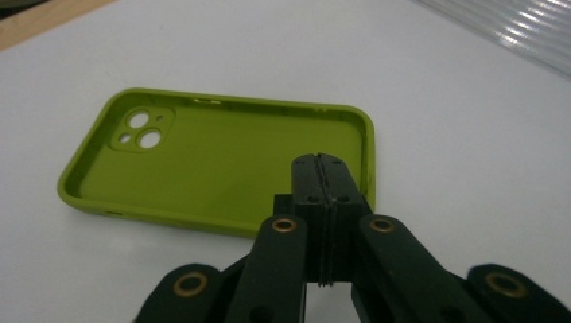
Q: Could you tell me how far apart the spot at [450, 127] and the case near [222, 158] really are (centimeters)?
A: About 12.8 cm apart.
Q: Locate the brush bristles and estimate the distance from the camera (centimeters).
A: I don't see the brush bristles anywhere in the frame.
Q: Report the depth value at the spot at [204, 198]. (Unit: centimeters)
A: Approximately 14.8 cm.
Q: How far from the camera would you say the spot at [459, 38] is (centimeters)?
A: Estimated at 20.1 cm.
